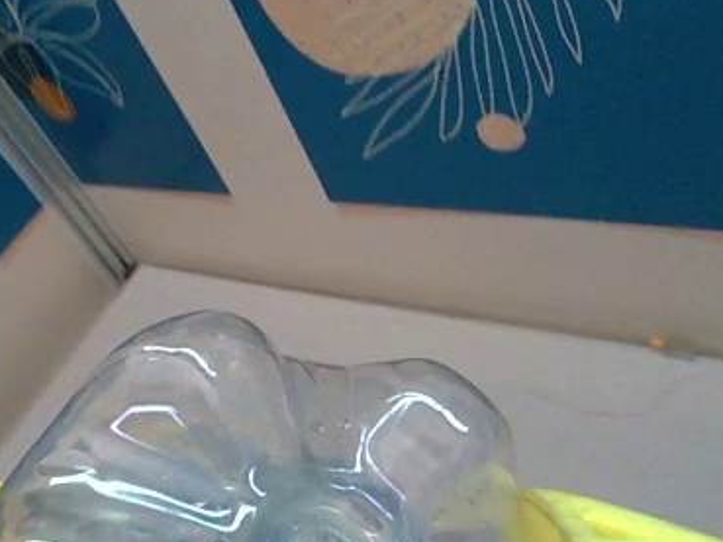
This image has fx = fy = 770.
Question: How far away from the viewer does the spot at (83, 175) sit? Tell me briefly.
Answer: Maybe 91.1cm.

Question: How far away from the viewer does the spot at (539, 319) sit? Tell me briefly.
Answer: Maybe 73.7cm.

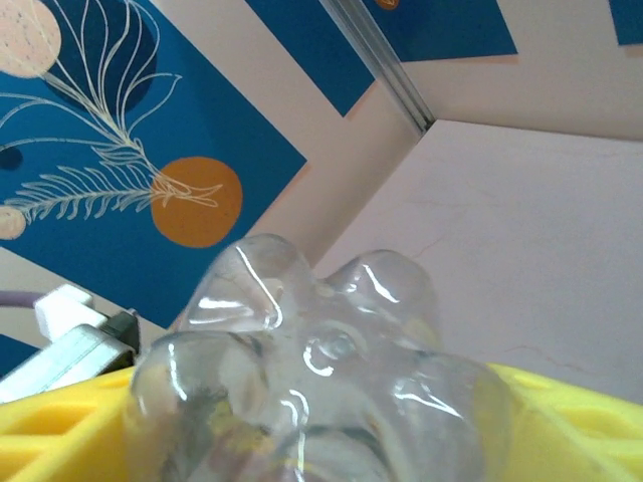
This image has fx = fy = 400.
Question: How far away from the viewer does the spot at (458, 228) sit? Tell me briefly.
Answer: Maybe 59.5cm.

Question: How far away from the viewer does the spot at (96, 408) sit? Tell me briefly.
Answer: Maybe 6.9cm.

